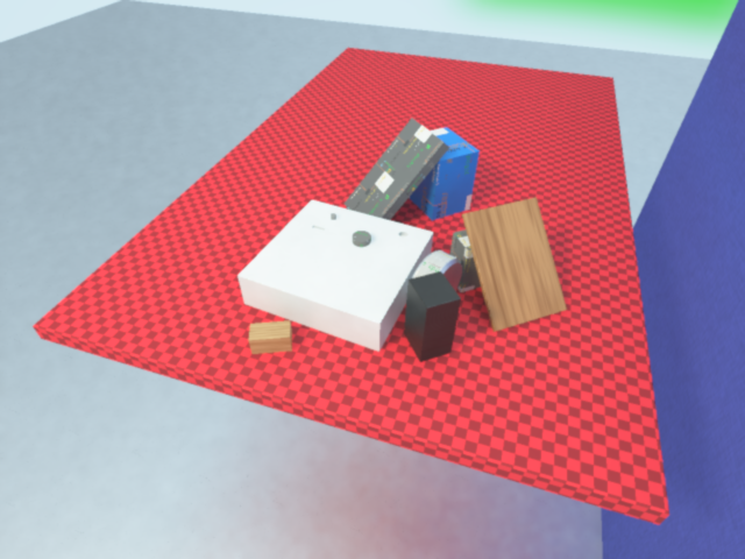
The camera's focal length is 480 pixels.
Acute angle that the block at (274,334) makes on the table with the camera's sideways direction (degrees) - 7 deg
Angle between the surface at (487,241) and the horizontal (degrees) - 44 deg
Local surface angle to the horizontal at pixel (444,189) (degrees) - 90 deg
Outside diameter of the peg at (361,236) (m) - 0.028 meters
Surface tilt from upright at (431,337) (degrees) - 0 deg
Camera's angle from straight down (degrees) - 47 deg
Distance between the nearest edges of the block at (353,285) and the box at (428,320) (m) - 0.018 meters
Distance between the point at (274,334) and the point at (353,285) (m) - 0.120 meters
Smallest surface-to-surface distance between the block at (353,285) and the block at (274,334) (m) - 0.021 meters
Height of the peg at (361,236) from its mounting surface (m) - 0.010 meters
